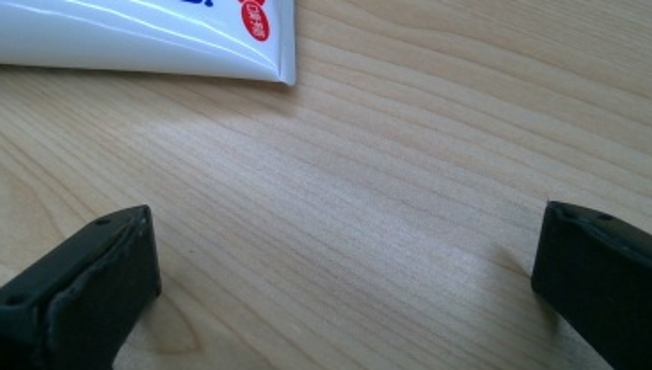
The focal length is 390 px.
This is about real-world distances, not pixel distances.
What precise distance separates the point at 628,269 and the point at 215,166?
3.81 inches

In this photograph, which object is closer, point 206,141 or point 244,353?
point 244,353

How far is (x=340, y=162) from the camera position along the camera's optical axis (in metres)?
0.114

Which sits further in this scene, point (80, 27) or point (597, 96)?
point (597, 96)

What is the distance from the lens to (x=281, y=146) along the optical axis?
11.6 cm

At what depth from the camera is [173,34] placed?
11.0 centimetres

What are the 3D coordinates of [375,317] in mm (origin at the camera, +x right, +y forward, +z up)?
(12, 97, -33)

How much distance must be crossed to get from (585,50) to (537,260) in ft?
0.293

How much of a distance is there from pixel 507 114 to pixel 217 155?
91mm

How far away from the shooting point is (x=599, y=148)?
12.0 cm

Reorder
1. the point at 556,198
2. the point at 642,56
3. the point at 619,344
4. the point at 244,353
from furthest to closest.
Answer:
the point at 642,56 → the point at 556,198 → the point at 244,353 → the point at 619,344

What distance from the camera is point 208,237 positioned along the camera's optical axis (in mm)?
103

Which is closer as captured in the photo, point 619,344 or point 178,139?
point 619,344

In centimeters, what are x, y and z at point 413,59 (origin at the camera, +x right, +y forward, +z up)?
(2.9, 13.3, 4.3)

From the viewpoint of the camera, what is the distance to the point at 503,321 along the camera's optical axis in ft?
0.321

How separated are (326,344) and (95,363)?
0.051m

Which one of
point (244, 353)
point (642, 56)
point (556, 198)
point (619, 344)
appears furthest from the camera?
point (642, 56)

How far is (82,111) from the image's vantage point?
0.119 metres

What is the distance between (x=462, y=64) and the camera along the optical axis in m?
0.132

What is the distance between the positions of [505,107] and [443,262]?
57 mm

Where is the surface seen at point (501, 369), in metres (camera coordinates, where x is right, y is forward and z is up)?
(0.042, 0.093, -0.044)

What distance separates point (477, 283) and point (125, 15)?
0.122 meters

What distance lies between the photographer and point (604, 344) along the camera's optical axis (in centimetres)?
7.1
